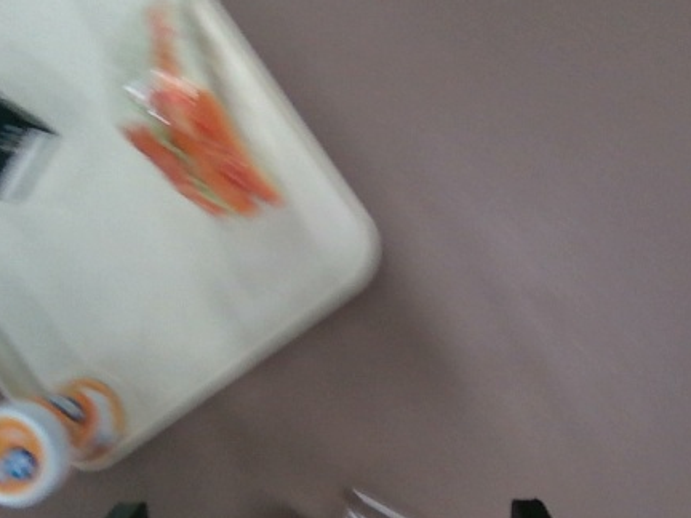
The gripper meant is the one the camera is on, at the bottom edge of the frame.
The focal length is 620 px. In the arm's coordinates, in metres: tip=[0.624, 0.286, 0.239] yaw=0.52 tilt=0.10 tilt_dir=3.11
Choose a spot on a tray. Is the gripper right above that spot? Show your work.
Tray: pixel (66, 296)
Where the gripper would land: (394, 348)
Offset right in the image ≈ -0.217 m
Offset up in the image ≈ 0.037 m
Image right, in the arm's axes = (cos(yaw), sin(yaw)) = (cos(0.52), sin(0.52)) = (0.868, 0.497)
Image up, in the arm's axes = (-sin(yaw), cos(yaw)) = (-0.497, 0.868)
Move = offset right * image right + offset up * image up = -0.217 * (0.868, 0.497) + 0.037 * (-0.497, 0.868) = (-0.207, -0.076) m
New position = tip + move = (0.624, 0.286) + (-0.207, -0.076) = (0.417, 0.210) m
Distance to move = sqrt((-0.207)^2 + (-0.076)^2) = 0.221 m
Lined up (within 0.02 m)? 0.221 >= 0.02, so no
